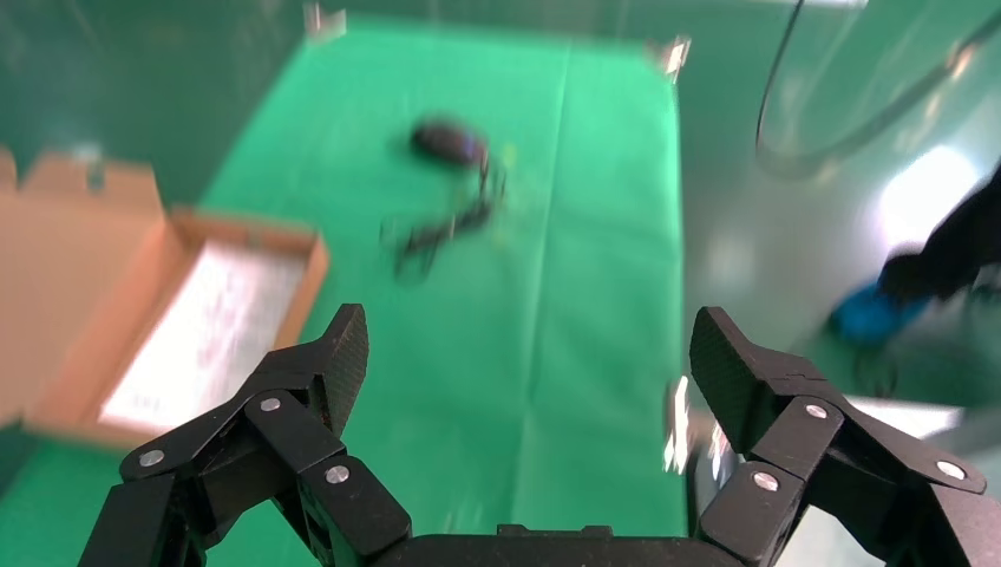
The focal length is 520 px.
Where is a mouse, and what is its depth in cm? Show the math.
Location: (443, 138)
Endpoints: (415, 130), (486, 154)
Span in pixels = √((486 − 415)² + (154 − 130)²) = 75 px
Physical span ≈ 9.5 cm
Distance = focal length × physical span ÷ span in pixels = 520 × 9.5 ÷ 75 = 65.9 cm
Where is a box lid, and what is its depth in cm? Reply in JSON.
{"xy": [82, 213], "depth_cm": 54.0}
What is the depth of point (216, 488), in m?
0.098
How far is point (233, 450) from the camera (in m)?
0.101
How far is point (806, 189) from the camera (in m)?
0.635
